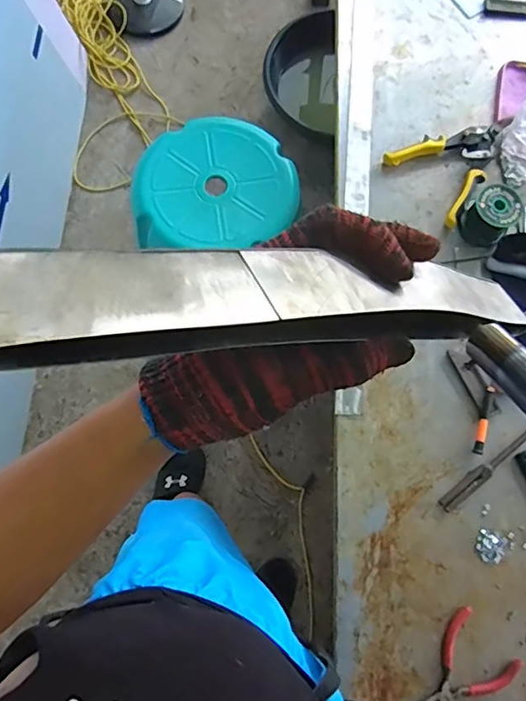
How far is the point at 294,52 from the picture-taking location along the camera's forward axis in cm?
174.5

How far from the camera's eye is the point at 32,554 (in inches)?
11.67

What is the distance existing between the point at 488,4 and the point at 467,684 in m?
1.102

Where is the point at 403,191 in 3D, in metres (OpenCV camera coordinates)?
(0.228, -0.257, 0.856)

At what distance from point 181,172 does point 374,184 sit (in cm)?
32.2

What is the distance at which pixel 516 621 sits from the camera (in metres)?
0.693

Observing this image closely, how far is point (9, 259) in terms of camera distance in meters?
0.170

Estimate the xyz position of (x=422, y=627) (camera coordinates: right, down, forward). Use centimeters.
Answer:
(20.6, 35.8, 69.0)

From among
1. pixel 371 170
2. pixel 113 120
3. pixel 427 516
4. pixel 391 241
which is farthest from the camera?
pixel 113 120

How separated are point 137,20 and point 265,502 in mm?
1669

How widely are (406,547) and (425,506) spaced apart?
0.195ft

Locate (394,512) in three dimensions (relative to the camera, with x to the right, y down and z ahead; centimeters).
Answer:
(18.0, 22.1, 72.6)

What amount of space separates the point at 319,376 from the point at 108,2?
207.0 cm

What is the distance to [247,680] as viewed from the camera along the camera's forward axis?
38.1cm

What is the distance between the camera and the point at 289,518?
145.2 cm

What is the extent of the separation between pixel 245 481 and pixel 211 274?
4.327ft

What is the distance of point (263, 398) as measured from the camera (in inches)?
10.23

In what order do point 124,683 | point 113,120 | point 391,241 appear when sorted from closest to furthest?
point 391,241
point 124,683
point 113,120

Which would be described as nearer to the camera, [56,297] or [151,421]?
[56,297]

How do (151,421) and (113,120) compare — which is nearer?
(151,421)

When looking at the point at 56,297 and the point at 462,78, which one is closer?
the point at 56,297

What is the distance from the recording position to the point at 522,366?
266mm

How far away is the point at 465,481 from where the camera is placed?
0.736 metres
